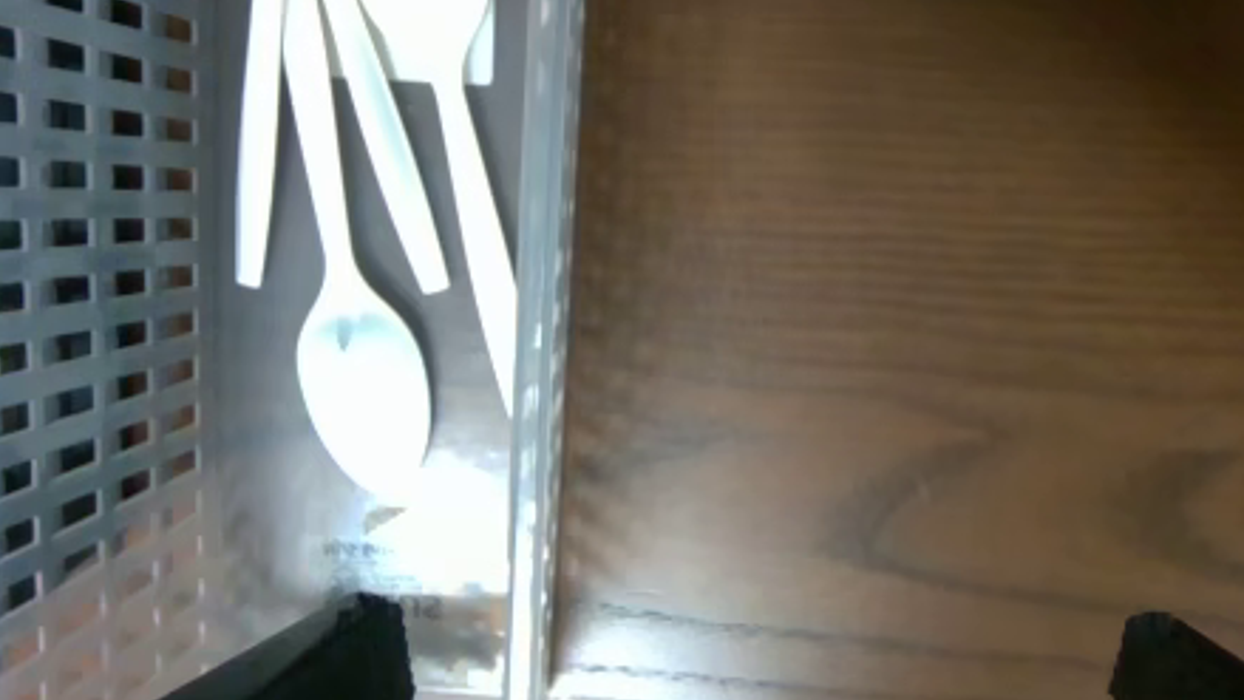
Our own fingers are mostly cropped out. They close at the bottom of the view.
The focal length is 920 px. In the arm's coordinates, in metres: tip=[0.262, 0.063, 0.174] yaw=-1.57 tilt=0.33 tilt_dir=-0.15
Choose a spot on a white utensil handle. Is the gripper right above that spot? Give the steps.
White utensil handle: pixel (375, 106)
Where the gripper would land: (725, 390)
Gap right in the picture ≈ -0.099 m
Gap up in the picture ≈ 0.082 m
Picture right, in the arm's axes = (cos(yaw), sin(yaw)) = (cos(-1.57), sin(-1.57)) = (0.001, -1.000)
Picture up, in the arm's axes = (-sin(yaw), cos(yaw)) = (1.000, 0.001)
Move = gap right × picture right + gap up × picture up = -0.099 × (0.001, -1.000) + 0.082 × (1.000, 0.001) = (0.082, 0.099) m
Goal = tip + move = (0.262, 0.063) + (0.082, 0.099) = (0.344, 0.162) m
Distance to move = √(0.082² + 0.099²) = 0.129 m
Lined up (within 0.02 m)? 0.129 ≥ 0.02, so no
